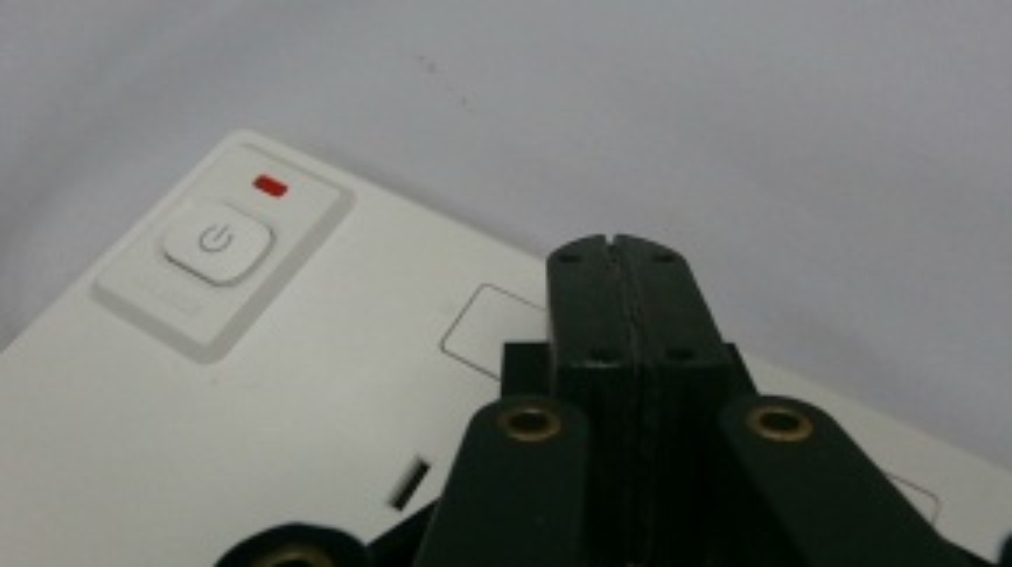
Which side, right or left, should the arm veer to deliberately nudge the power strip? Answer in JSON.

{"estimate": "left"}

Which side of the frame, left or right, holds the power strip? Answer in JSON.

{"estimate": "left"}

